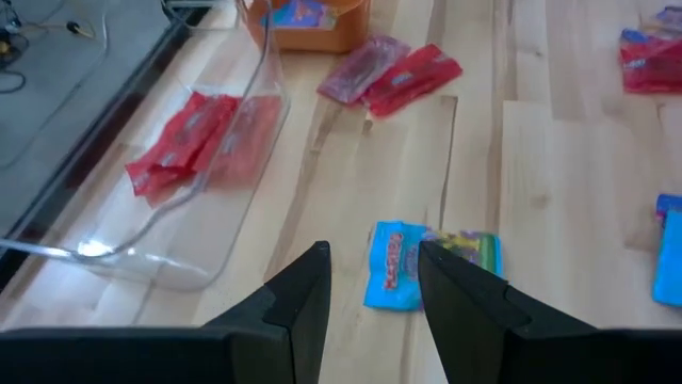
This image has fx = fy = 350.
Across and up/down, how far is the blue candy at [396, 265] from where the TCP is pointing? Answer: 29 mm to the right / 82 mm down
How far must you still advance to be level with the blue candy at [396, 265]? Answer: approximately 130 mm
